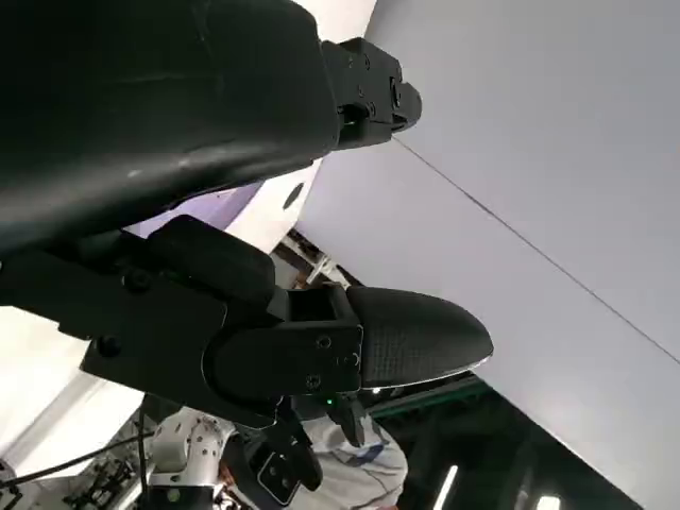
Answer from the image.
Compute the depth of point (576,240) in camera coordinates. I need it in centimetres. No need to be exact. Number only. 58
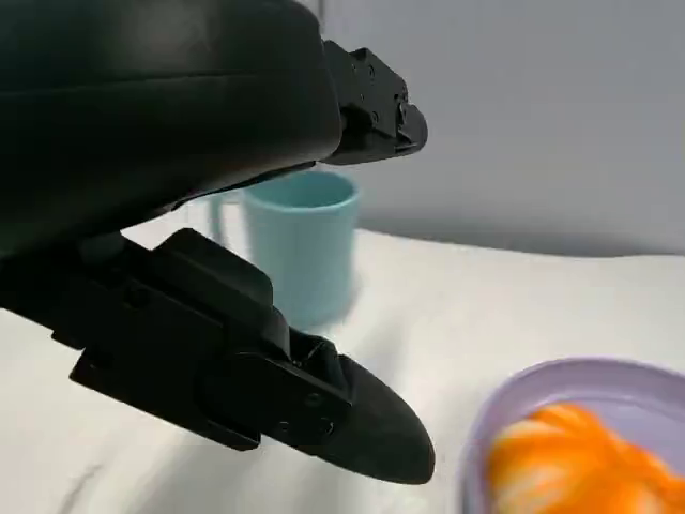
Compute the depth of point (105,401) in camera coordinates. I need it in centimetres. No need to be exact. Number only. 25
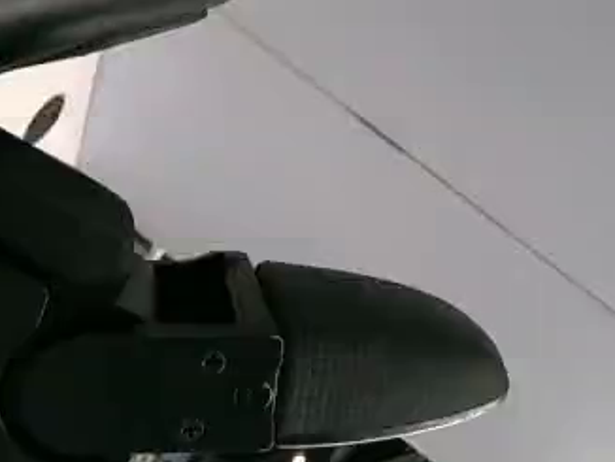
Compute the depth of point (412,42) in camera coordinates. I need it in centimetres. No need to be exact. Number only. 52
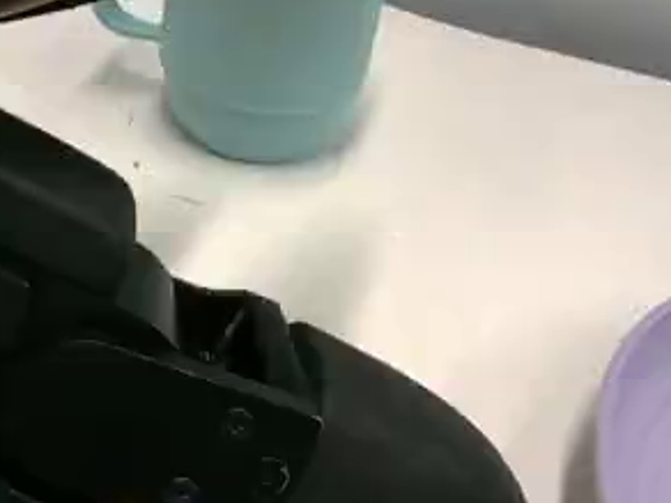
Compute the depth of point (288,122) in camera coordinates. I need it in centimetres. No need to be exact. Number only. 31
